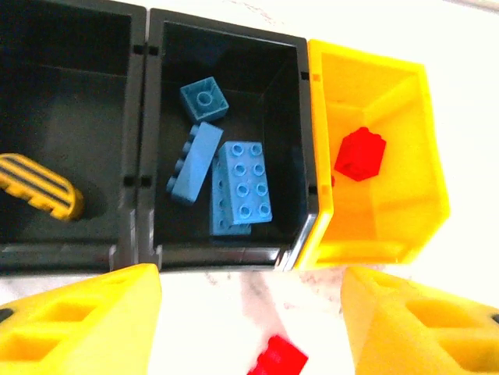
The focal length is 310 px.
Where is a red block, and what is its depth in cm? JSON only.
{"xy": [360, 152], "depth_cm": 29.1}
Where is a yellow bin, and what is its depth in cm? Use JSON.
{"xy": [405, 187], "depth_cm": 28.0}
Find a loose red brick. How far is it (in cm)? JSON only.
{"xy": [277, 358], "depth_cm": 23.3}
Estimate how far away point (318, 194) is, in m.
0.215
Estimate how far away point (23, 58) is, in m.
0.243
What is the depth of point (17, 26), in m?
0.209
